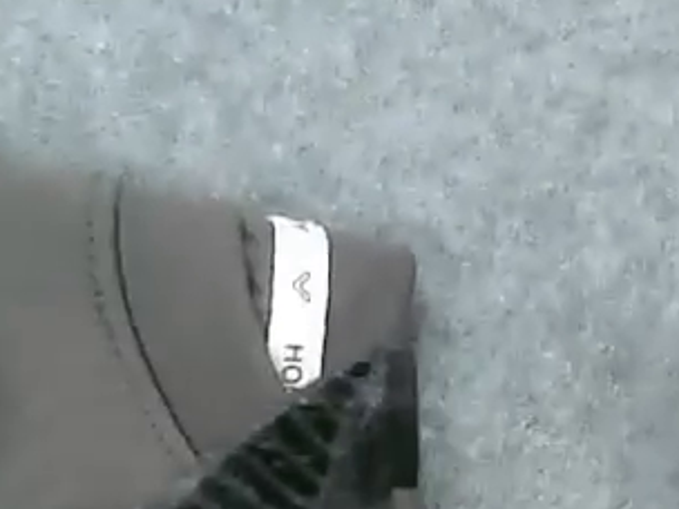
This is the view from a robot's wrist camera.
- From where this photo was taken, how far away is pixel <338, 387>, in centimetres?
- around 12.5 centimetres
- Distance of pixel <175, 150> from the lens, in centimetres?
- around 20.1 centimetres
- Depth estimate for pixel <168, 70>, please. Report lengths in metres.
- around 0.202 metres
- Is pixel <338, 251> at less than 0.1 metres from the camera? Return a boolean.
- false
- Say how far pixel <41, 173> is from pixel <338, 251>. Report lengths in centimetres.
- around 5.6 centimetres
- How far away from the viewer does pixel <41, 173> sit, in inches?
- around 7.7 inches
